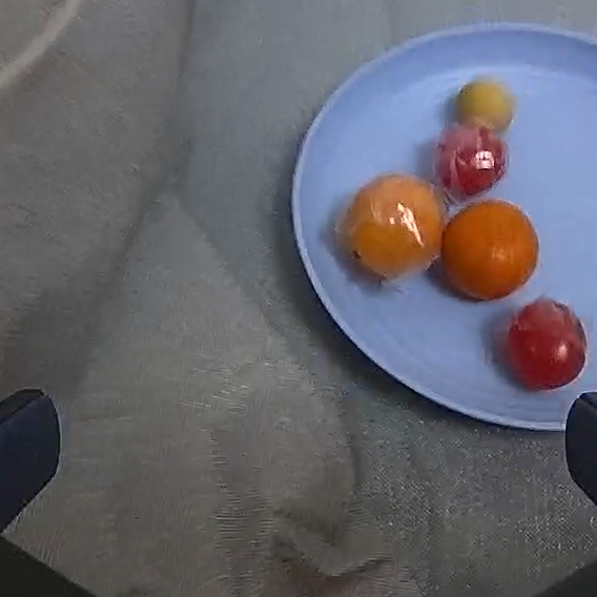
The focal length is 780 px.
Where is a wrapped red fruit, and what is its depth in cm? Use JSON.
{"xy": [470, 160], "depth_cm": 31.6}
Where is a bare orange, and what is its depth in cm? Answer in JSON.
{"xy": [489, 249], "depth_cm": 28.7}
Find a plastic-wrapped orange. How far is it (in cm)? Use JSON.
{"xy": [391, 228], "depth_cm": 28.9}
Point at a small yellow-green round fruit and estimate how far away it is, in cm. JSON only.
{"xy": [486, 104], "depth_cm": 34.5}
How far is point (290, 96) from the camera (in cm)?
37.3
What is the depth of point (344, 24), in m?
0.402
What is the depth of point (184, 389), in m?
0.255
